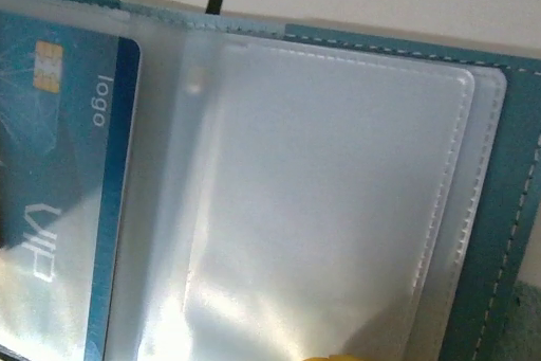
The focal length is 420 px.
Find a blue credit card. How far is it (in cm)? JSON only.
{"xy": [58, 83], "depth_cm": 10.0}
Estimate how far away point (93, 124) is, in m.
0.099
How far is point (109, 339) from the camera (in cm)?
11.0
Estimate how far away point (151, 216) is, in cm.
10.4
